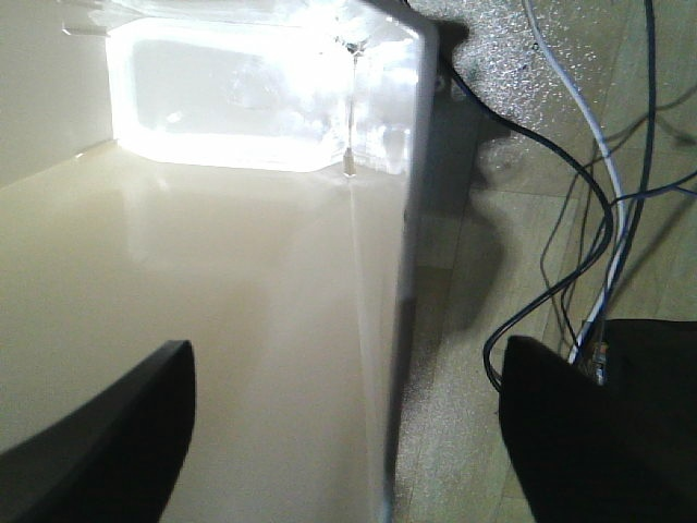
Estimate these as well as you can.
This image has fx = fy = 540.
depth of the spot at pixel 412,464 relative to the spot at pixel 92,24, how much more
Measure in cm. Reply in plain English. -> Around 27.7 centimeters, I think.
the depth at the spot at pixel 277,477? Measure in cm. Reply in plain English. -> The depth is 21.8 centimeters.
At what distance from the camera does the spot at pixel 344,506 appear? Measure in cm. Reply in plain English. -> The depth is 20.3 centimeters.
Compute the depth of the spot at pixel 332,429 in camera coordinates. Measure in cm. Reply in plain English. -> 23.5 centimeters.
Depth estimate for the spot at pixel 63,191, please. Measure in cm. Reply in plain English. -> Looks like 44.7 centimeters.
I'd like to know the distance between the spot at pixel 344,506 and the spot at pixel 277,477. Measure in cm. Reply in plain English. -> 3.1 centimeters or so.
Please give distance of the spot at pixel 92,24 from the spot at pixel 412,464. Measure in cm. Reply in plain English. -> About 66.3 centimeters.
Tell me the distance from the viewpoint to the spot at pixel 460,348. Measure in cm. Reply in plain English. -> Depth: 69.9 centimeters.
